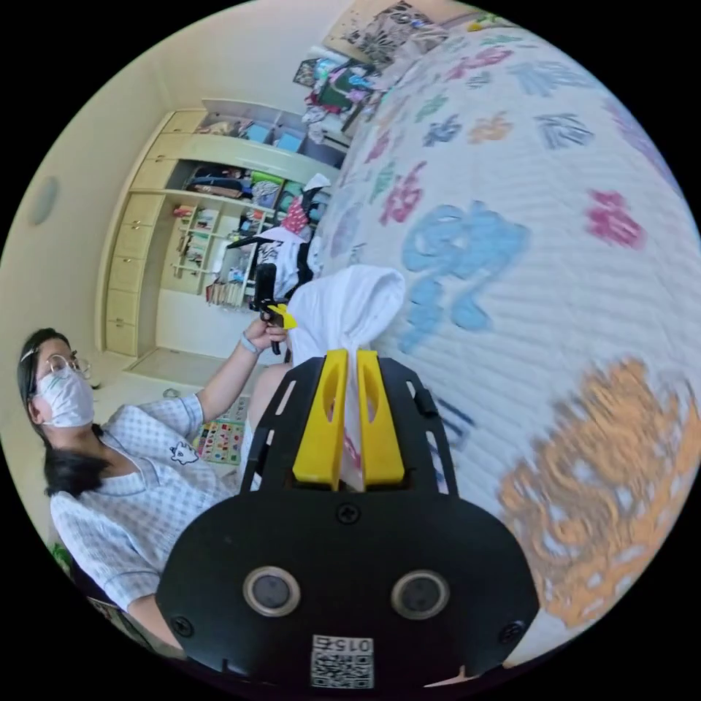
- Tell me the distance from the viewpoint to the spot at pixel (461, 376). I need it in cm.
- ~13.9 cm
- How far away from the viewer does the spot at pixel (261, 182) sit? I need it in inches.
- ~65.8 in
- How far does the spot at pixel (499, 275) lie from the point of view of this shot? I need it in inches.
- ~4.8 in
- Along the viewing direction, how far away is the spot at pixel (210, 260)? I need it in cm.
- ~211.0 cm
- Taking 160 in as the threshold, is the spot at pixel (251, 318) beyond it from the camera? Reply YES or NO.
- NO
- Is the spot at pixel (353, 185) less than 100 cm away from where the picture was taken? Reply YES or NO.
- YES
